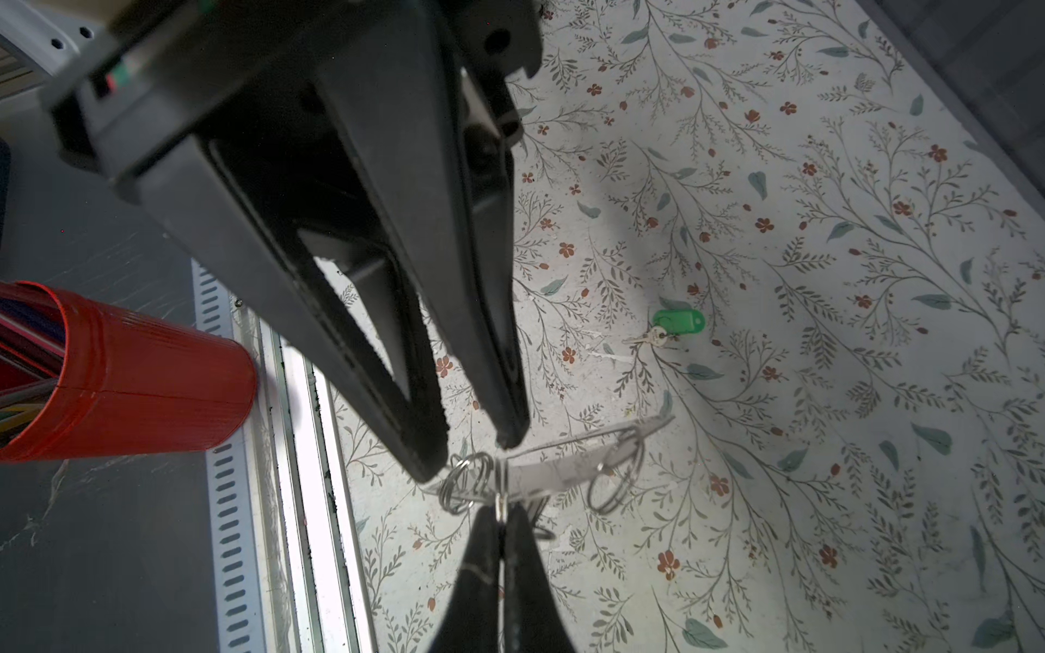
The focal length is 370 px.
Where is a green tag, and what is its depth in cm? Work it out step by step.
Location: (678, 322)
Endpoints: (652, 323), (705, 321)
Size in the image = sqrt((705 - 652)^2 + (323 - 321)^2) = 53 px
Real size: about 5.1 cm
Distance = focal length * real size / size in the image = 370 * 5.1 / 53 = 35.6 cm
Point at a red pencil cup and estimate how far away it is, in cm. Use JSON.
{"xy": [124, 379], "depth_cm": 25.3}
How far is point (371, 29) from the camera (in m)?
0.06
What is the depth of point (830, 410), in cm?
32.3
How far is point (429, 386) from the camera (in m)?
0.11
